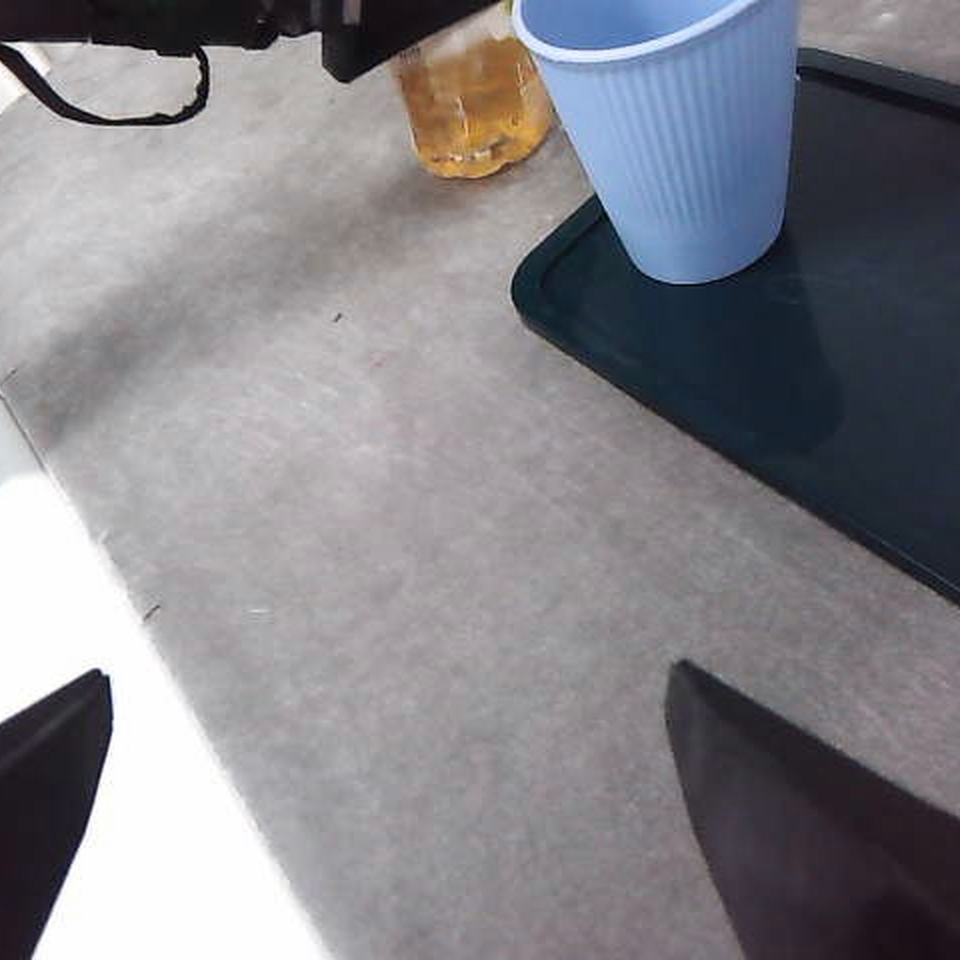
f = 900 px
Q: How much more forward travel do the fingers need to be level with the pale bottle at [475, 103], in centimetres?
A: 30.3 cm.
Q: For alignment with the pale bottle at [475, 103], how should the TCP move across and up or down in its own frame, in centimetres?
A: Right: 3.7 cm, up: 8.1 cm.
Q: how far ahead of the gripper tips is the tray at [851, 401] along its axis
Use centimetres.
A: 16.6 cm.
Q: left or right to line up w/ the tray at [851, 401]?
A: Right.
